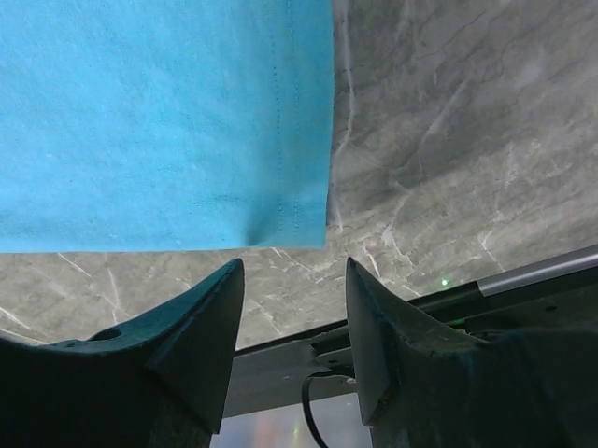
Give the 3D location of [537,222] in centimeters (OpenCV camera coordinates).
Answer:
(10.7, 0.0, 16.9)

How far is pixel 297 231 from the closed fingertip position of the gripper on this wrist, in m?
0.025

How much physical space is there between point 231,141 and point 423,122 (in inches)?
2.69

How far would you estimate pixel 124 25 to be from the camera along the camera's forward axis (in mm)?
102

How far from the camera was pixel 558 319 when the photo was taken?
0.726 feet

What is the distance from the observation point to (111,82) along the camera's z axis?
114mm

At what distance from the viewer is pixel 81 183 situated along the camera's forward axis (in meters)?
0.145

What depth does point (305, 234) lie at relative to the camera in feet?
0.566

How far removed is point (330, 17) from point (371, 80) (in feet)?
0.078

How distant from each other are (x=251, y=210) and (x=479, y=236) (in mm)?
109

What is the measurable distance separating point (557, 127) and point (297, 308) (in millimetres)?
161

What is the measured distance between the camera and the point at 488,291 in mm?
212

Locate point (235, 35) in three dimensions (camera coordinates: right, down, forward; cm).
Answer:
(-2.0, -5.4, 10.5)

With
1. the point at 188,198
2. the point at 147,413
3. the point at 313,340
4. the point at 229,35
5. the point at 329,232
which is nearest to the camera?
the point at 147,413

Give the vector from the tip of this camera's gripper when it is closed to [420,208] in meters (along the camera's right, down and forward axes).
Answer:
(0.055, -0.024, 0.012)

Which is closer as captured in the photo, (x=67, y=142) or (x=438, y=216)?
(x=67, y=142)

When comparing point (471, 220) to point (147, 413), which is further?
point (471, 220)

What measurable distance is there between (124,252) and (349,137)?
4.99 inches

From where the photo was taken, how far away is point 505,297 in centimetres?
21.0

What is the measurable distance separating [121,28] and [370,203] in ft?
0.354

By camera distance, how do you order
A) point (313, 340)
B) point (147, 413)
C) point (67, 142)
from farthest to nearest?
point (313, 340) > point (67, 142) > point (147, 413)

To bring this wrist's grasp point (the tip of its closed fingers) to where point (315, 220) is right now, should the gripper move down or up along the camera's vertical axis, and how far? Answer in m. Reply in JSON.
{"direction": "up", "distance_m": 0.019}

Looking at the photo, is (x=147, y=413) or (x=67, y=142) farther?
(x=67, y=142)

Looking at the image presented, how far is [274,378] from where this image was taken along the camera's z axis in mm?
310

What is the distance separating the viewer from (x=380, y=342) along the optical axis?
7.7 centimetres

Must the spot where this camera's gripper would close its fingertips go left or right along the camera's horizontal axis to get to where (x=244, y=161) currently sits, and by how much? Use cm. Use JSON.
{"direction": "left", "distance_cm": 1.8}

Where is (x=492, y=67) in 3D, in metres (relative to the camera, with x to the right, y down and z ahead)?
(0.058, -0.048, 0.114)
